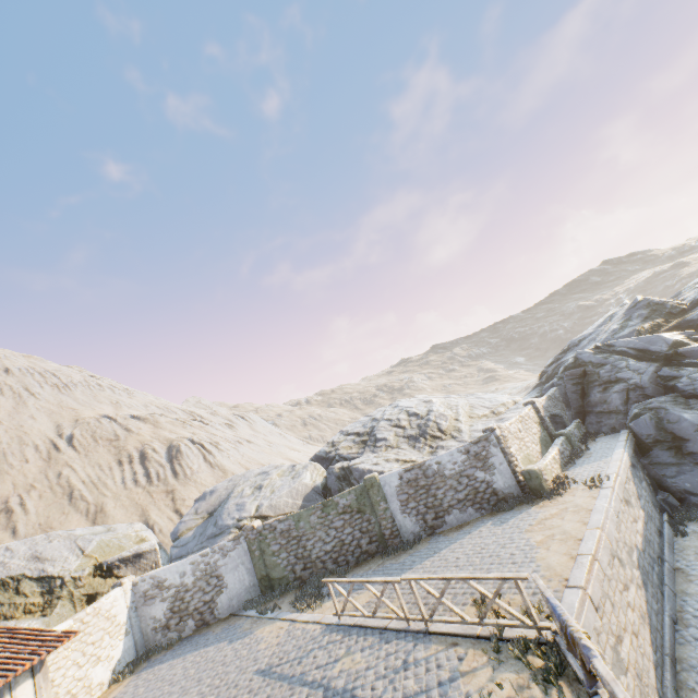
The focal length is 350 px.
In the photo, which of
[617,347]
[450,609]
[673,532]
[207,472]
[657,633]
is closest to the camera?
[450,609]

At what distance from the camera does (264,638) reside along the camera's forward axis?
12.0m

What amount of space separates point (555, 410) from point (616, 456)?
750 cm

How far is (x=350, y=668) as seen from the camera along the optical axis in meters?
8.56

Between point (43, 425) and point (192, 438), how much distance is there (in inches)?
868

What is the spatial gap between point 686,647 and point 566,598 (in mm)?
5203

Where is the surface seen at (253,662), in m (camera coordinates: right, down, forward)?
(-2.94, 9.65, 10.74)

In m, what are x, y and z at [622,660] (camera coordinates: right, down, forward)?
(5.89, 6.71, 7.52)

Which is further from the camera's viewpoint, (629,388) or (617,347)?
(617,347)

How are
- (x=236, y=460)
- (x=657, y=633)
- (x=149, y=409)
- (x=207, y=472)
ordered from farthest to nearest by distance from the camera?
(x=149, y=409)
(x=236, y=460)
(x=207, y=472)
(x=657, y=633)

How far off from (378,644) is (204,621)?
10.8 metres

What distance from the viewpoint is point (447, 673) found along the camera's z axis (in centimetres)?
712

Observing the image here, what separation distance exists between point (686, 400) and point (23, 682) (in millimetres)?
26226

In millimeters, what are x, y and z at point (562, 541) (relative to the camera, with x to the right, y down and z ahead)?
(6286, 5675, 10289)

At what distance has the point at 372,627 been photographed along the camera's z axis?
986cm

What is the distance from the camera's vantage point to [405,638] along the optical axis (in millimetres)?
8820

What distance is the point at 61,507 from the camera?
116 ft

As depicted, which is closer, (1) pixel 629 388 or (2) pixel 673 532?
(2) pixel 673 532

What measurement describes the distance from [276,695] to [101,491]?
129 ft

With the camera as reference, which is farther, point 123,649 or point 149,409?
point 149,409

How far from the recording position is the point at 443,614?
9141 millimetres

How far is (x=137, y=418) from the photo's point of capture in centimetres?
5644

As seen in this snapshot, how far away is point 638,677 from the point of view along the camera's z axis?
765 cm
